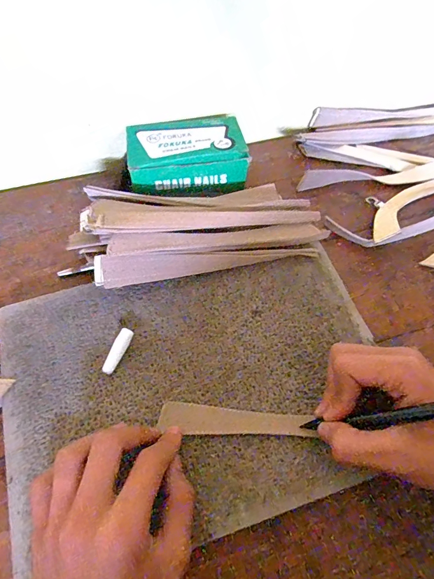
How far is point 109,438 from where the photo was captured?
228 mm

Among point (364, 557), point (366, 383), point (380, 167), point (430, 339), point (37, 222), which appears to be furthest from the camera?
point (380, 167)

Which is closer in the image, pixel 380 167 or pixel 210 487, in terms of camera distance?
pixel 210 487

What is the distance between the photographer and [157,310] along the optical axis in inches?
12.58

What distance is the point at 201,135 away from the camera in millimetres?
381

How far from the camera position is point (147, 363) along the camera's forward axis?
295mm

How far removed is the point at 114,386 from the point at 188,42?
0.799 metres

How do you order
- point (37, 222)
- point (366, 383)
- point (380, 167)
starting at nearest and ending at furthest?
1. point (366, 383)
2. point (37, 222)
3. point (380, 167)

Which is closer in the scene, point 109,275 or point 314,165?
point 109,275

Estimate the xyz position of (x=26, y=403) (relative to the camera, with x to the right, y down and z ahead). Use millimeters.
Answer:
(-141, 84, 275)

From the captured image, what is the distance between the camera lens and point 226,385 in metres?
0.290

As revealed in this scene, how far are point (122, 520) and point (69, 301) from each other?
0.603 feet

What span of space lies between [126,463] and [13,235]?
0.269 m

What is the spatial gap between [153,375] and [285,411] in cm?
10.5

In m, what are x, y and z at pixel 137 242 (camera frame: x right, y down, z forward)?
(-0.065, -0.038, 0.303)

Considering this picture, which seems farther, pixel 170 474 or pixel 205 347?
pixel 205 347

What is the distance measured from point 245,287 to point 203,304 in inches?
1.61

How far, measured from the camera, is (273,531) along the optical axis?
0.835 feet

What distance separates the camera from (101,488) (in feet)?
0.685

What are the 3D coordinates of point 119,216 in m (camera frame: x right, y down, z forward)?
(-0.081, -0.061, 0.311)

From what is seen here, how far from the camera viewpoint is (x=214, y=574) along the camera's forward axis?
232mm

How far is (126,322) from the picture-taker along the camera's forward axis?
1.023 feet
